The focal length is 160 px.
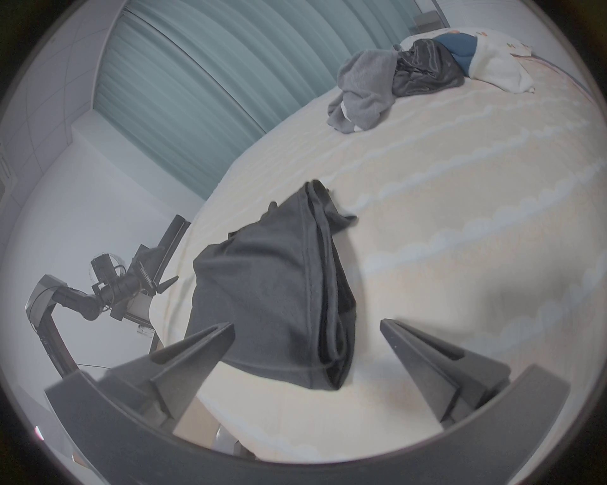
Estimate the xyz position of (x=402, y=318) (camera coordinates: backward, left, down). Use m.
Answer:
(-0.095, -0.067, 0.051)

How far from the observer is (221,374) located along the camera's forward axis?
160mm

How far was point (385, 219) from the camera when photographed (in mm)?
142

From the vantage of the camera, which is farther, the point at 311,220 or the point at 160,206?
the point at 160,206

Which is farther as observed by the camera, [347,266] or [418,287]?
[347,266]

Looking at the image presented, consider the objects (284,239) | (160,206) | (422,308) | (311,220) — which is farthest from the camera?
(160,206)

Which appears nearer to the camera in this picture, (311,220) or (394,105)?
(311,220)

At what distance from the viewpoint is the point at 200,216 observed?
85.4 cm

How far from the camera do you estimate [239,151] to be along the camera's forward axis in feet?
5.167

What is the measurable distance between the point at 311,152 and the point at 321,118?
0.249 meters

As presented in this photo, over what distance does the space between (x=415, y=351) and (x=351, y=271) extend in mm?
88

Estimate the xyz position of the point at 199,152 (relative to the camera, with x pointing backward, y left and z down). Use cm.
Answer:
(-161.8, 124.1, -109.0)

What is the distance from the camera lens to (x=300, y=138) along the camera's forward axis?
17.45 inches

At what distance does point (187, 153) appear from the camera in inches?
64.50

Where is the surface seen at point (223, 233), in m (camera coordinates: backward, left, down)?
(-0.398, 0.205, -0.025)

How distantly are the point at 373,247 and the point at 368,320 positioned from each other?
62 mm

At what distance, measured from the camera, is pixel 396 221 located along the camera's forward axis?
134 millimetres

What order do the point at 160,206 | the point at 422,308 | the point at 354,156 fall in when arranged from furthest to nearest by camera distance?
the point at 160,206
the point at 354,156
the point at 422,308

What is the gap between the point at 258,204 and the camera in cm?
34.8

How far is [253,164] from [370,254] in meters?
0.671

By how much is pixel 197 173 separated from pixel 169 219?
34.01 inches

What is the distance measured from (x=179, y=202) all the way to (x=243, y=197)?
7.803 ft

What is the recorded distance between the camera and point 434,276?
0.310ft
